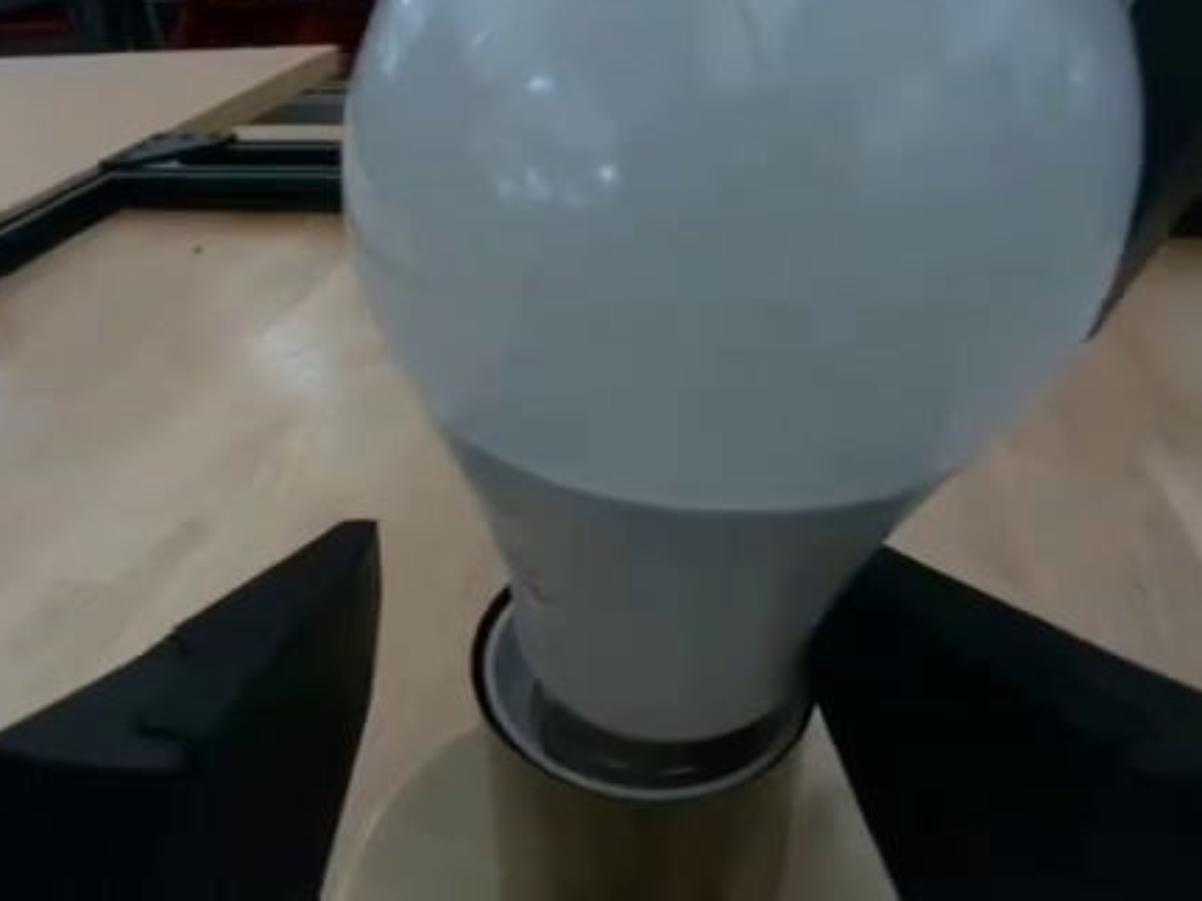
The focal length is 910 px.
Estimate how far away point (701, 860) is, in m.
0.102
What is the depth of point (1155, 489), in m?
0.244
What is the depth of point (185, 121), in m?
0.667
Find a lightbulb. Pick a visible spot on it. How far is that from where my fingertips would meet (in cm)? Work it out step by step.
Where the fingertips would meet: at (590, 564), depth ≈ 11.0 cm
Lightbulb: at (740, 260), depth ≈ 5.5 cm
Forward = object depth - fingertip depth = 5.5 - 11.0 = -5.5 cm
Right of the fingertips ≈ 0.4 cm
Down from the fingertips ≈ -2.8 cm
Straight-line distance = √(forward² + right² + down²) = √((-5.5)² + 0.4² + (-2.8)²) = 6.2 cm
